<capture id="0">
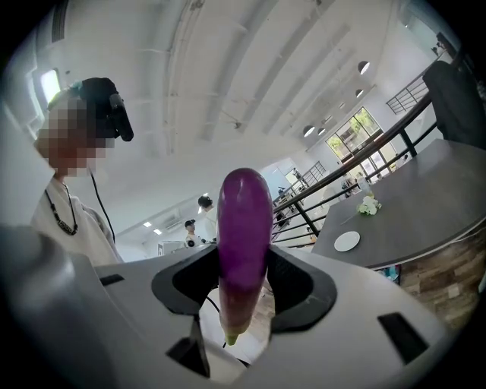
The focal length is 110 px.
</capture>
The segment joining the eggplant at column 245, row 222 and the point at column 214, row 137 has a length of 12 ft.
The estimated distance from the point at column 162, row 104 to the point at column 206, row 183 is 6 ft.
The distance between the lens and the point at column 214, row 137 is 10 ft.
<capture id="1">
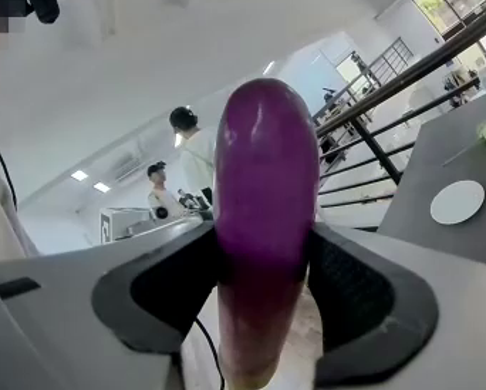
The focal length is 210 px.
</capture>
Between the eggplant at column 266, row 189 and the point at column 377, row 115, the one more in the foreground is the eggplant at column 266, row 189.
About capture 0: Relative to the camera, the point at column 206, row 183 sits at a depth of 9 ft.
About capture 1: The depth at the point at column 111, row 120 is 7 ft.
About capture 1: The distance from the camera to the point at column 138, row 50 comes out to 7 ft.
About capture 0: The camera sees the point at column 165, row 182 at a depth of 7 ft.
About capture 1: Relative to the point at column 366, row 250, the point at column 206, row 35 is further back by 8 ft.
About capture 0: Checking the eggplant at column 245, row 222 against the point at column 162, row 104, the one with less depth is the eggplant at column 245, row 222.
